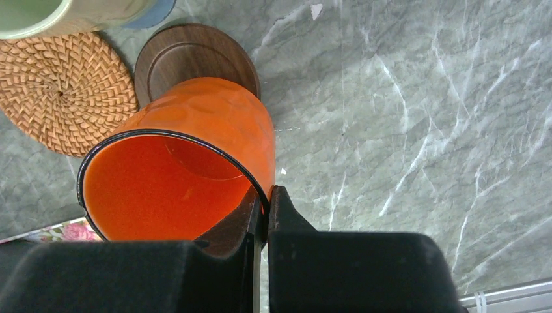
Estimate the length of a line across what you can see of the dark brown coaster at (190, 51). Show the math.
Real size ≈ 8.1 cm
Edge pixels: (135, 67), (249, 59)
Apparent size = √((249 − 135)² + (67 − 59)²) = 114 px
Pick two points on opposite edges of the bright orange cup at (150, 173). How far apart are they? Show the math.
Real size ≈ 10.1 cm
Edge pixels: (79, 199), (273, 130)
Apparent size = √((273 − 79)² + (199 − 130)²) = 206 px
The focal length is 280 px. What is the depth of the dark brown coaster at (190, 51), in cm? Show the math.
Distance from the camera = focal length × real size ÷ apparent size = 280 × 8.1 ÷ 114 = 19.9 cm
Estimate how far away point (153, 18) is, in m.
0.185
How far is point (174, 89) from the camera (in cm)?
15.3
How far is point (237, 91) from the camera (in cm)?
16.4
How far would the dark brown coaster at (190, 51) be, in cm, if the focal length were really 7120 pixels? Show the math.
Distance from the camera = focal length × real size ÷ apparent size = 7120 × 8.1 ÷ 114 = 505.9 cm
